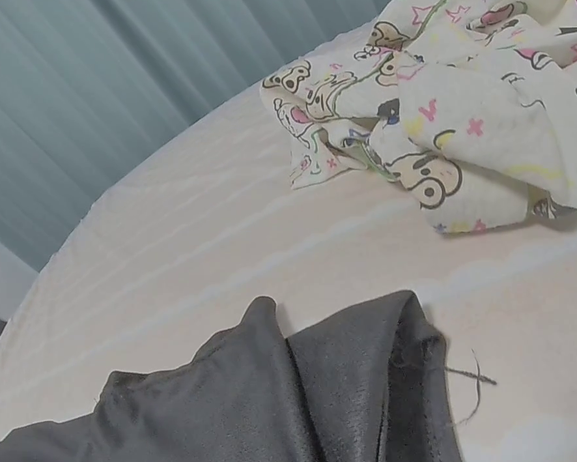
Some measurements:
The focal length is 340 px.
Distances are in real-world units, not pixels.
measured distance the spot at pixel (4, 341) to the spot at pixel (540, 293) ... 1.078 m
the spot at pixel (250, 177) camera range ... 0.394 m
closer to camera (the spot at pixel (4, 341) vs the spot at pixel (18, 167)) ... the spot at pixel (4, 341)
the spot at pixel (273, 156) depth estimate ... 0.405 m
the spot at pixel (540, 293) depth value ... 0.115 m
